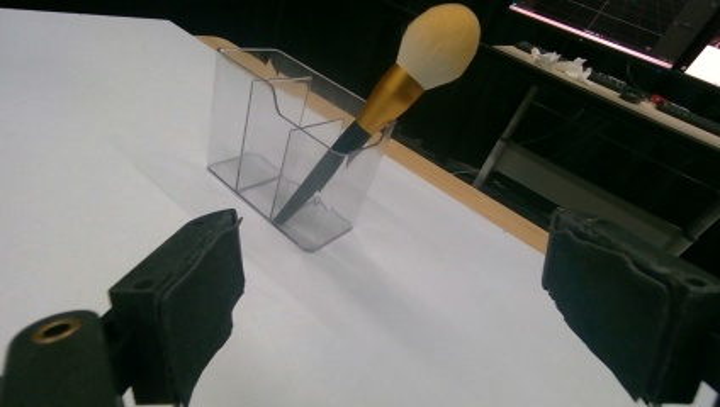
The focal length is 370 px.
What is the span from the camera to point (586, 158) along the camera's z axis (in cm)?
167.7

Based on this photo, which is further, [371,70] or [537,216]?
[537,216]

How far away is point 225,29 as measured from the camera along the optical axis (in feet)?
4.74

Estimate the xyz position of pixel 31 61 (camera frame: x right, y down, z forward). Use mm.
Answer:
(-321, -139, 360)

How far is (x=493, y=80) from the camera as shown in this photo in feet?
6.38

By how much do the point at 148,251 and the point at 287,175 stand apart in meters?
0.10

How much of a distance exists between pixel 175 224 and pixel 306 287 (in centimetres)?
10.1

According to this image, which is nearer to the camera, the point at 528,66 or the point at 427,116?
the point at 528,66

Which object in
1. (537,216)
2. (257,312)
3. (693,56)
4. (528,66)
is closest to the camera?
(257,312)

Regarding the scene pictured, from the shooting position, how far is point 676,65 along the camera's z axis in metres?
1.27

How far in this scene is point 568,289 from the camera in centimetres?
8.4

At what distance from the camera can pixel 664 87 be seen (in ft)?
4.64

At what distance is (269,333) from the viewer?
214 millimetres

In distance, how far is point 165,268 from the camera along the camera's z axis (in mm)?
66

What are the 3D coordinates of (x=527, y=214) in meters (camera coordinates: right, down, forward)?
(0.939, 0.063, 2.059)

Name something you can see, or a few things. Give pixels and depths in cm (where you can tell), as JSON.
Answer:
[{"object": "clear plastic holder", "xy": [255, 141]}, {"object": "makeup brush", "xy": [399, 77], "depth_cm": 23.7}]

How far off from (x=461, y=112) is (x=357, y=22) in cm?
81.2
